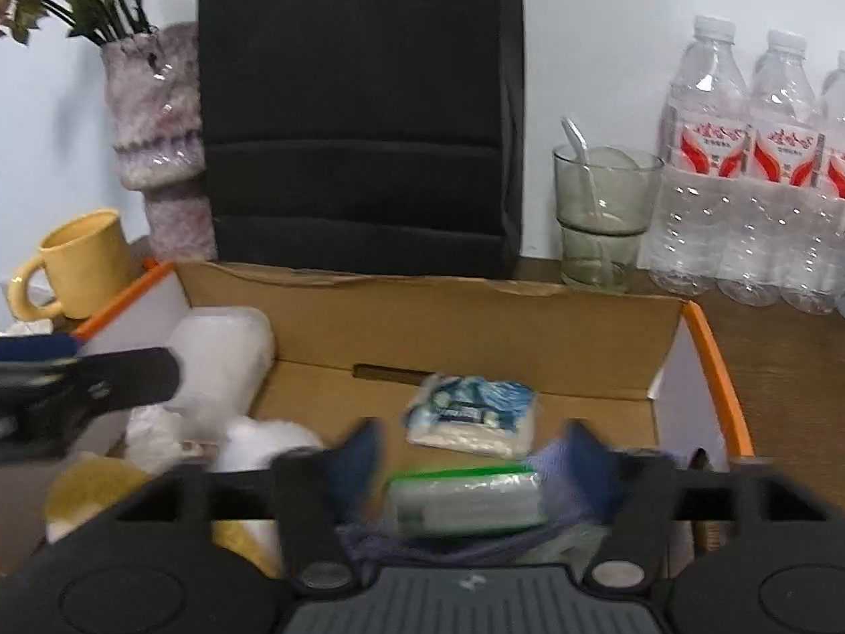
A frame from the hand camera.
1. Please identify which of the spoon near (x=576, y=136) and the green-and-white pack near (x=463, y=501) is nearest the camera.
the green-and-white pack
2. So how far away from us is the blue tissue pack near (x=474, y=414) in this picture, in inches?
9.8 inches
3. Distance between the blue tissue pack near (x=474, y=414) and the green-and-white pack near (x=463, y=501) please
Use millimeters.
106 millimeters
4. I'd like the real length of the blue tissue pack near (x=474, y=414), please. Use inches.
2.6 inches
